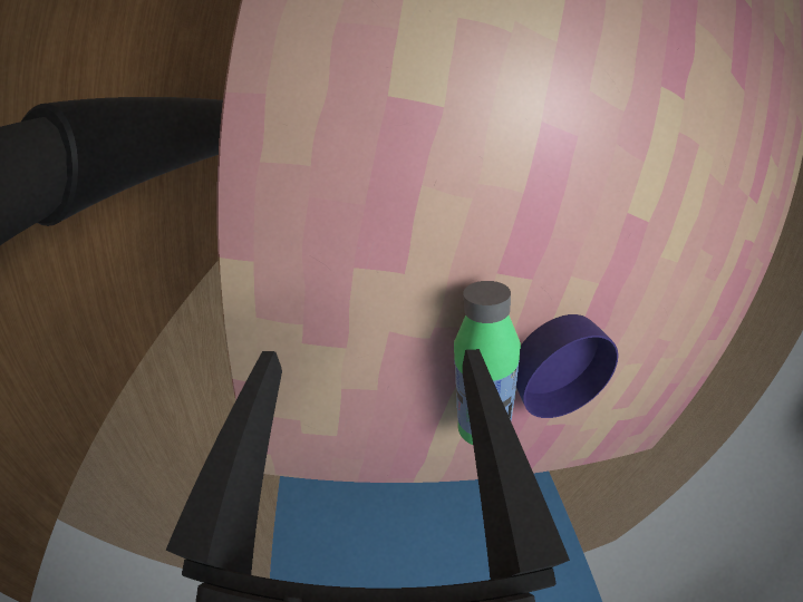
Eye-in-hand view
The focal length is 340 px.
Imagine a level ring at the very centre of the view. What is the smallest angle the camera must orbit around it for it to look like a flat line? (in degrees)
59

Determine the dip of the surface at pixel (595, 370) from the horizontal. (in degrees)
86

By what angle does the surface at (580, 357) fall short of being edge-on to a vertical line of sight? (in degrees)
90

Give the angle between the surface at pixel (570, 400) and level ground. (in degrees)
88

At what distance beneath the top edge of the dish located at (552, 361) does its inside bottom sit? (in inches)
1.1

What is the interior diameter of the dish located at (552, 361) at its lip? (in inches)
3.5

